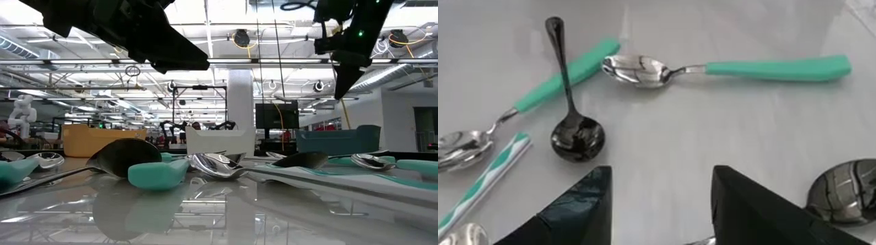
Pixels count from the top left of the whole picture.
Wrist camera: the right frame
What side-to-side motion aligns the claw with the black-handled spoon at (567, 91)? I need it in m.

0.06 metres to the left

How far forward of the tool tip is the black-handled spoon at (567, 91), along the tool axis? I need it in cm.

~21 centimetres

